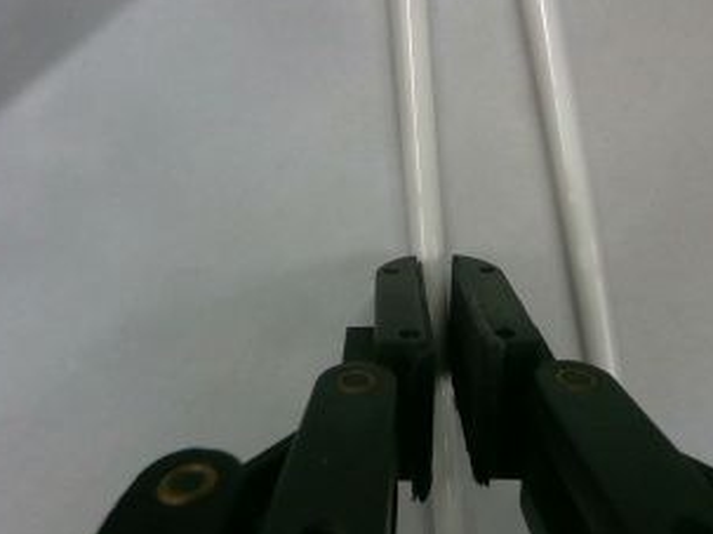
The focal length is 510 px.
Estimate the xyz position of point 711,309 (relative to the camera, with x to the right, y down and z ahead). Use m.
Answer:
(0.081, 0.010, 0.111)

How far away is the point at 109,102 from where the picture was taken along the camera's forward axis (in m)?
0.110

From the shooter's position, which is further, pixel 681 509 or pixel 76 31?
pixel 76 31

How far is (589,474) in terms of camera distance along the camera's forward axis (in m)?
0.050

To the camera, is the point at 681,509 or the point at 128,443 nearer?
the point at 681,509

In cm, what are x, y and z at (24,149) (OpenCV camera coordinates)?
(-6.8, -2.4, 10.9)

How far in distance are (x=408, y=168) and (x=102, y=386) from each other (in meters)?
0.079

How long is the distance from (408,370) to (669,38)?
0.102 m

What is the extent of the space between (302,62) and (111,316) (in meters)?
0.067

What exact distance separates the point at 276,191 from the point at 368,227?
0.021 m

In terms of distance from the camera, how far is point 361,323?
0.360 feet

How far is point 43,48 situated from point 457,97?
0.088 meters

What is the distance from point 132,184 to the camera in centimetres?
11.0

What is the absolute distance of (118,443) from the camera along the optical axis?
108 millimetres

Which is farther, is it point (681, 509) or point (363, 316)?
point (363, 316)

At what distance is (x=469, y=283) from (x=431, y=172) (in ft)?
0.114

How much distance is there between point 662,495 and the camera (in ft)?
0.150

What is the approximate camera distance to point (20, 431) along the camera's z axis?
0.108m

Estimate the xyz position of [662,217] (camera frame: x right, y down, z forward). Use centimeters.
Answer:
(7.0, -1.1, 11.1)

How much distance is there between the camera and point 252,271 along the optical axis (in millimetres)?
109

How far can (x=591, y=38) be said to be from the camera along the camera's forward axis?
0.366 ft
